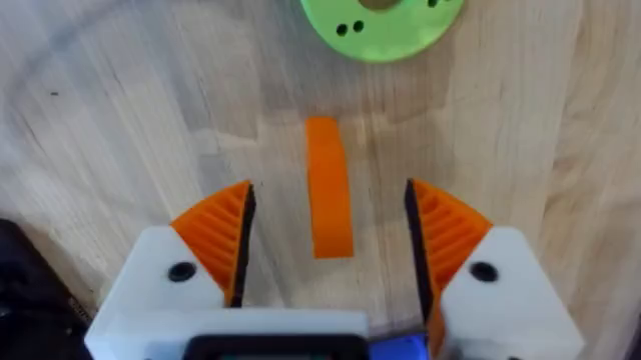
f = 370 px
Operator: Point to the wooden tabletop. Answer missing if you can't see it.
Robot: [121, 111]
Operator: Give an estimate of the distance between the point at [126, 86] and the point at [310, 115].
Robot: approx. 10.8 centimeters
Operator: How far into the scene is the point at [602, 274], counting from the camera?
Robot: approx. 35.1 centimeters
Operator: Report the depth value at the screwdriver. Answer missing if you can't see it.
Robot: missing
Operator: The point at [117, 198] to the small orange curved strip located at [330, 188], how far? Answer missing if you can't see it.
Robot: approx. 16.1 centimeters
